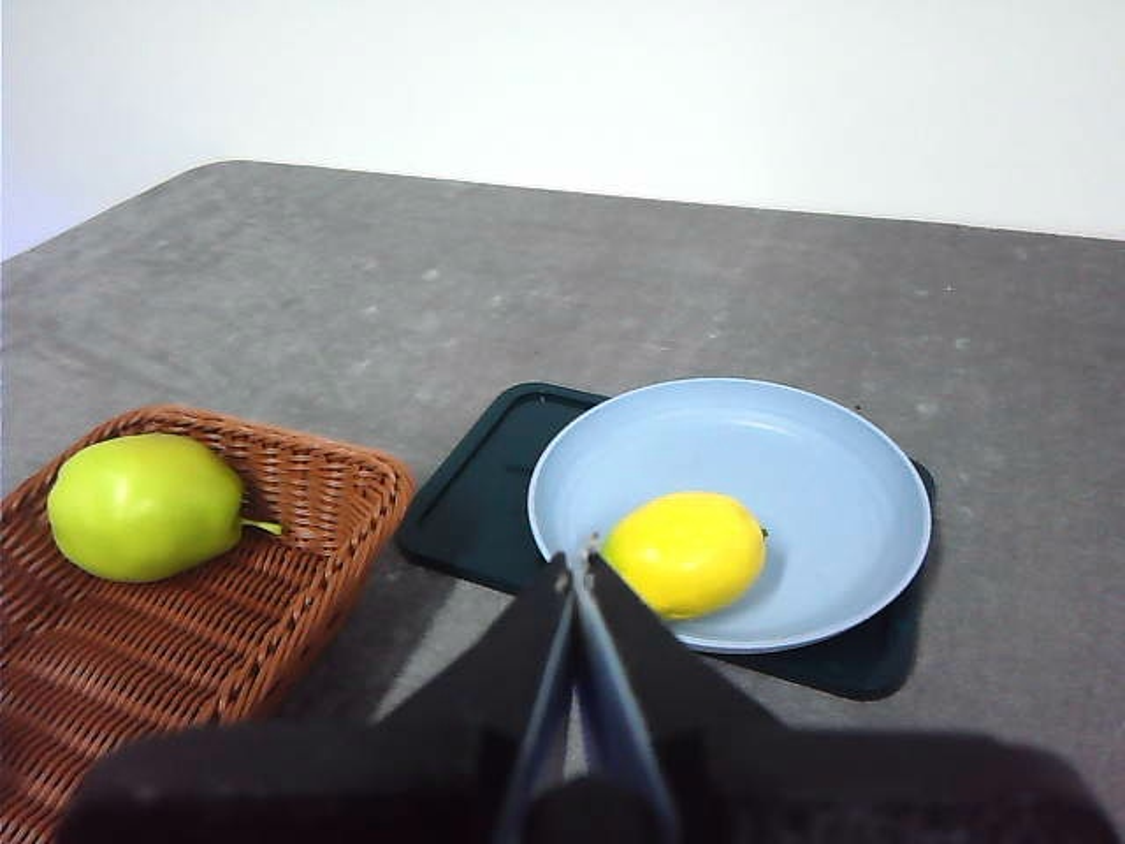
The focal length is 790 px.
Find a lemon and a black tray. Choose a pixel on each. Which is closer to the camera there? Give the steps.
Lemon: at (686, 552), depth ~ 33.9 cm
Black tray: at (484, 475), depth ~ 46.4 cm
Compare the depths: 33.9 < 46.4
Closer: lemon
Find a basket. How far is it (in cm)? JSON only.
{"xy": [315, 486], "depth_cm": 40.7}
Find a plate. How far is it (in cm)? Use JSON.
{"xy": [844, 458], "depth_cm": 43.2}
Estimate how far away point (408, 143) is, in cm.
85.4
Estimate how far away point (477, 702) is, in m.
0.083
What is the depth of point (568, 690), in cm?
11.3
